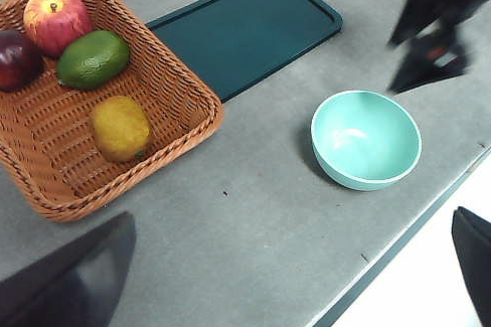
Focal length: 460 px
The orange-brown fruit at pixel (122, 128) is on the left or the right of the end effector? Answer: left
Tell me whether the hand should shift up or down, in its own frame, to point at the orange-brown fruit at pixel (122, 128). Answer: down
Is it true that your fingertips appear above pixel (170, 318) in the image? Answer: yes
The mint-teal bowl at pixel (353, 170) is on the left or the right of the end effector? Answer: right
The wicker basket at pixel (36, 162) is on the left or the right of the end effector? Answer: left
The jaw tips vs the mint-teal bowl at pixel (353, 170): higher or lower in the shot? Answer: lower
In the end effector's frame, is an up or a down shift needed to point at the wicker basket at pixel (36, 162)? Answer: down
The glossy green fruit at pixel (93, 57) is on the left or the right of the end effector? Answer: left
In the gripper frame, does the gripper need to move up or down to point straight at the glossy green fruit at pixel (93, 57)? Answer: down
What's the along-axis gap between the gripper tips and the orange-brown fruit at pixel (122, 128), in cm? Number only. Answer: 31.7
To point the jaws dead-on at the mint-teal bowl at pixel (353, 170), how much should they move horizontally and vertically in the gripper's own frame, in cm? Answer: right 6.6 and down 17.5
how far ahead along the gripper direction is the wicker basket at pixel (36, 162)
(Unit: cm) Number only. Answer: 30.4
